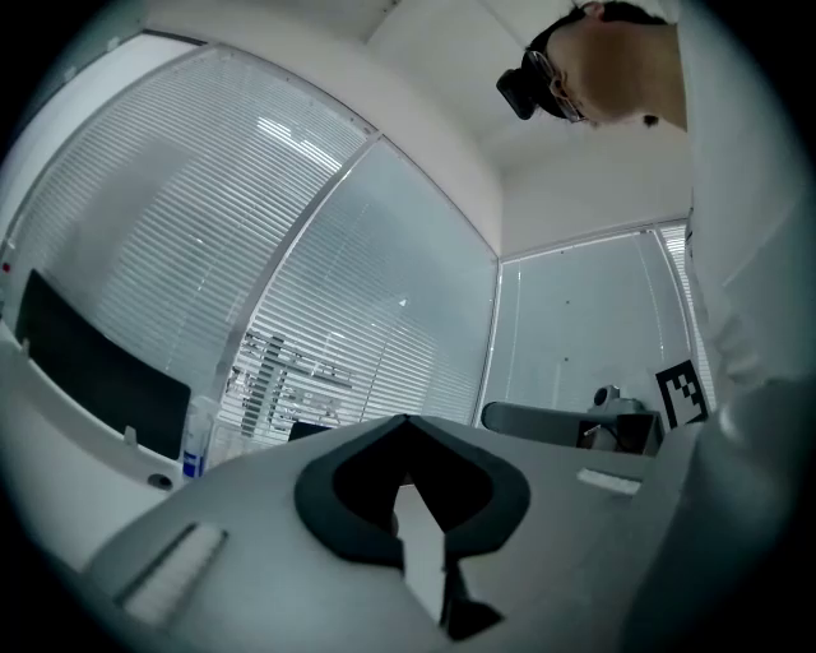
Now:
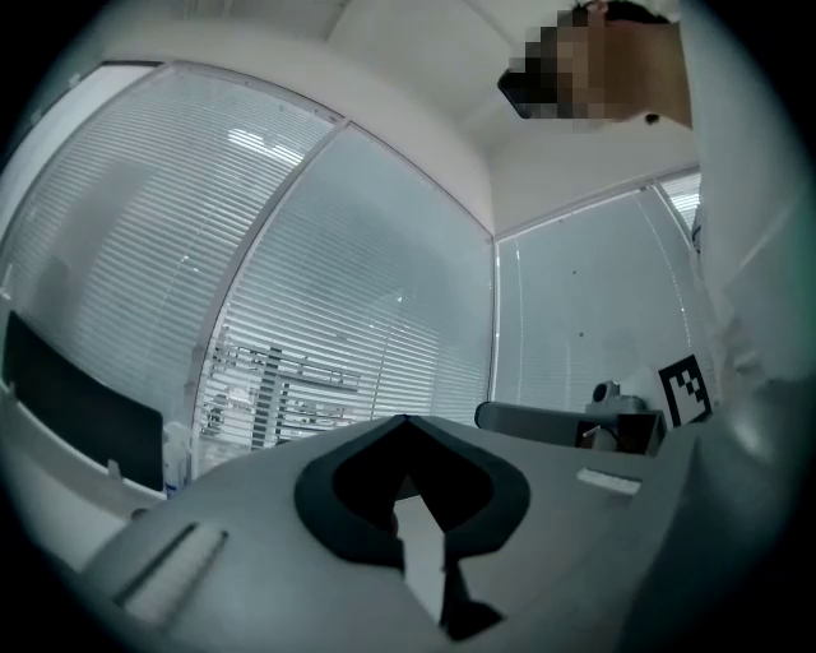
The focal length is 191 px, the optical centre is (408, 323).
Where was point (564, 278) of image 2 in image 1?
[557, 306]
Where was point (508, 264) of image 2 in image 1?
[509, 285]
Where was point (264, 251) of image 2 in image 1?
[298, 252]
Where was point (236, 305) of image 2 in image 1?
[269, 297]
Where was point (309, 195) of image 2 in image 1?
[341, 204]
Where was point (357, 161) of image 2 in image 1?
[386, 175]
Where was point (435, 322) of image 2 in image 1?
[437, 331]
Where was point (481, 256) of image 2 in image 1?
[485, 275]
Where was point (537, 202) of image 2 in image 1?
[544, 230]
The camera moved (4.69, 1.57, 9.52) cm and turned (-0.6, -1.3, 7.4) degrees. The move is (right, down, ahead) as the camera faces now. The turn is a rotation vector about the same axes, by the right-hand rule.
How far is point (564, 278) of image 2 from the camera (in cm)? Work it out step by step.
Match in image 1: (557, 306)
Lens distortion: too large to triangulate
Depth ≈ 87.6 cm
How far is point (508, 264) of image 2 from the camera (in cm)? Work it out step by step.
Match in image 1: (509, 285)
Lens distortion: too large to triangulate
Depth ≈ 119.7 cm
